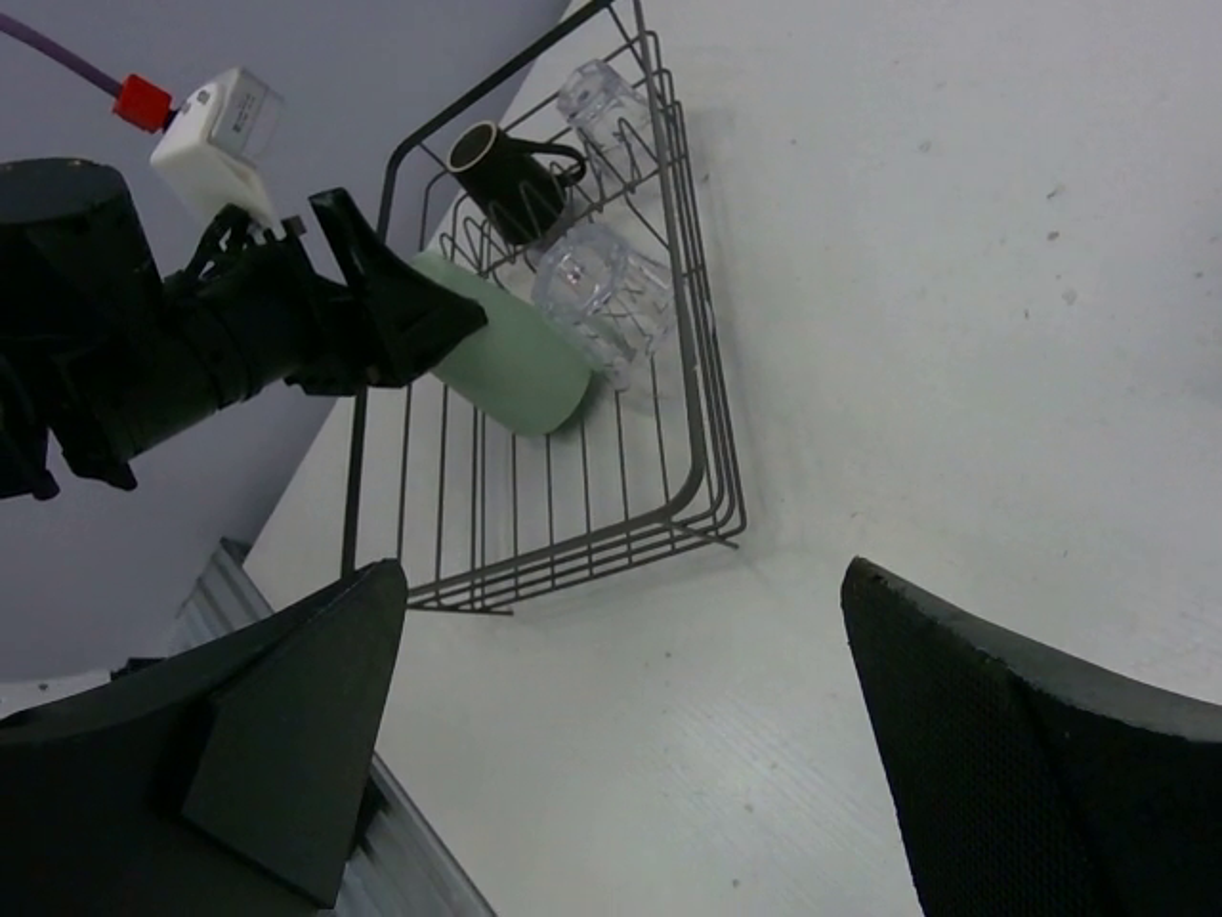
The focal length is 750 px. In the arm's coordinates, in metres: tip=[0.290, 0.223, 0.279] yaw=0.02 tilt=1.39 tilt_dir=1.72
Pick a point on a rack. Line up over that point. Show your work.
Rack: at (510, 520)
Going straight down, the gripper lands at: (950, 724)
Offset right in the image ≈ -0.277 m
Offset up in the image ≈ 0.166 m
Image right, in the arm's axes = (cos(yaw), sin(yaw)) = (cos(0.02), sin(0.02)) = (1.000, 0.020)
Image up, in the arm's axes = (-sin(yaw), cos(yaw)) = (-0.020, 1.000)
Move = offset right × image right + offset up × image up = -0.277 × (1.000, 0.020) + 0.166 × (-0.020, 1.000) = (-0.280, 0.160) m
New position = tip + move = (0.290, 0.223) + (-0.280, 0.160) = (0.010, 0.383) m
Distance to move = √((-0.280)² + 0.160²) = 0.322 m
Lined up before the move (within 0.02 m)? 0.322 ≥ 0.02, so no
